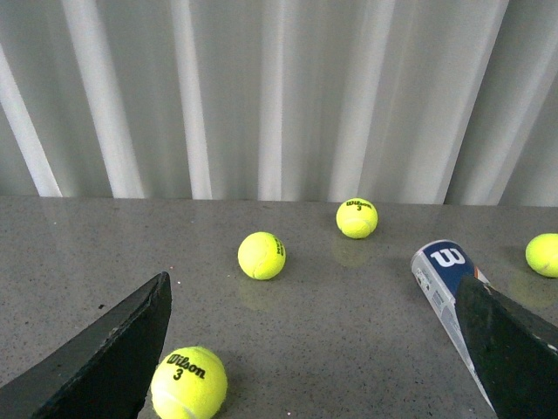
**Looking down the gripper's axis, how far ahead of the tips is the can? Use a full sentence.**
The approach-axis offset between the TCP and the can is 10.2 in.

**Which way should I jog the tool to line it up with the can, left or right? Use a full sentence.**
From the hand's current position, the can is to the right.

